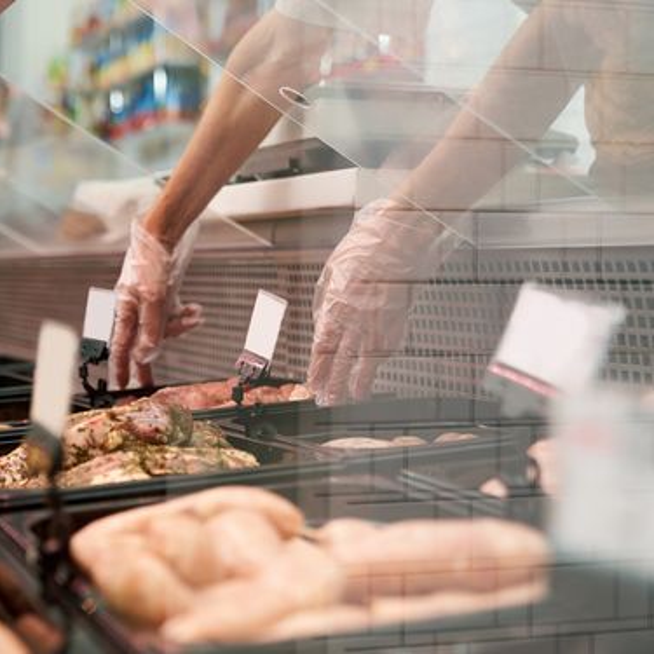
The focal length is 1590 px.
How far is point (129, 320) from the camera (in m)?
1.71
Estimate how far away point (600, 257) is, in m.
1.09
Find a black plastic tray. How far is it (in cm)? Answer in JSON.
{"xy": [147, 487], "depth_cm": 105.6}
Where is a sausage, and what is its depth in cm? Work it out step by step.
Pixel: (442, 557)
Endpoints: (340, 562), (546, 550)
Span in pixels = sqrt((546 - 340)^2 + (562 - 550)^2) = 206 px
True span: about 10.7 cm
Distance from the camera = focal length * true span / span in pixels = 1590 * 10.7 / 206 = 82.6 cm
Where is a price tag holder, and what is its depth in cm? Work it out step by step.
Pixel: (51, 395)
Endpoints: (44, 471), (60, 323)
Span in pixels = sqrt((60 - 44)^2 + (471 - 323)^2) = 149 px
True span: about 8.4 cm
Distance from the camera = focal length * true span / span in pixels = 1590 * 8.4 / 149 = 89.6 cm
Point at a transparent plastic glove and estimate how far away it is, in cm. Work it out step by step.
Pixel: (370, 297)
Endpoints: (320, 403), (412, 210)
Span in pixels = sqrt((412 - 320)^2 + (403 - 210)^2) = 214 px
True span: about 17.5 cm
Distance from the camera = focal length * true span / span in pixels = 1590 * 17.5 / 214 = 130.0 cm
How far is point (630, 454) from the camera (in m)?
0.84
